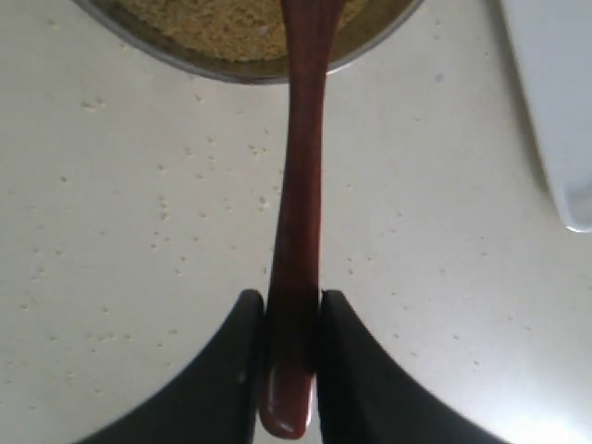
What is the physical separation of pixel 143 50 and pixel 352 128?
12.5 cm

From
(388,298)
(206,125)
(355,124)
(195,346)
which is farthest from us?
(388,298)

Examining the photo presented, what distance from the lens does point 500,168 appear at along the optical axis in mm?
270

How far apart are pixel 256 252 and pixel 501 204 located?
15.3cm

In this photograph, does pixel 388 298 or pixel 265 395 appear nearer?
pixel 265 395

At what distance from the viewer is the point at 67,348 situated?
24.1 cm

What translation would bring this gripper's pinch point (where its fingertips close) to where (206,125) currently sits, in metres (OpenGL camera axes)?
(-0.041, 0.068, -0.094)

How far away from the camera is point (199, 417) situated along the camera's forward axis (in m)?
0.065

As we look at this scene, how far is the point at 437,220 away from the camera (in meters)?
0.272

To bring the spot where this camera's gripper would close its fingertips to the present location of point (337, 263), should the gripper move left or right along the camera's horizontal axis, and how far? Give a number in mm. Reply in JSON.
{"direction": "right", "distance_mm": 26}

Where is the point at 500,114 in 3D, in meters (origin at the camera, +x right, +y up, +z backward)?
(0.115, 0.049, -0.256)

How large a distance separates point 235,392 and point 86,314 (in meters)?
0.193

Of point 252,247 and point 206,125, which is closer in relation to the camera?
point 206,125

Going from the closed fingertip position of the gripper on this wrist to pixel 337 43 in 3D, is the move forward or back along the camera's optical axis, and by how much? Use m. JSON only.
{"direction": "forward", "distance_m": 0.041}

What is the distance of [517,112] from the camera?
0.258m

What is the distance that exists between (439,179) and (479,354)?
146 mm

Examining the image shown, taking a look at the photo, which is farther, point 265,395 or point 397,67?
point 397,67

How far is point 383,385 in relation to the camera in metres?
0.076

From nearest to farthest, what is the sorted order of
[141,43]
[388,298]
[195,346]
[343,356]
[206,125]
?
[343,356], [141,43], [206,125], [195,346], [388,298]

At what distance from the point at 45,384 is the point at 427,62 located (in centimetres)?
26.2

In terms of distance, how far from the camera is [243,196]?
233 mm

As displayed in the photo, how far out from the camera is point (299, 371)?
104 mm

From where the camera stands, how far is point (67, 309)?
233mm

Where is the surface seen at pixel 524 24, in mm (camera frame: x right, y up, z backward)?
(118, 91, -235)

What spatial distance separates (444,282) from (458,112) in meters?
0.109

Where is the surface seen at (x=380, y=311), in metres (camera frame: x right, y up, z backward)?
(0.054, -0.068, -0.288)

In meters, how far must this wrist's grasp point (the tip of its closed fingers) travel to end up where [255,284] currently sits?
0.138
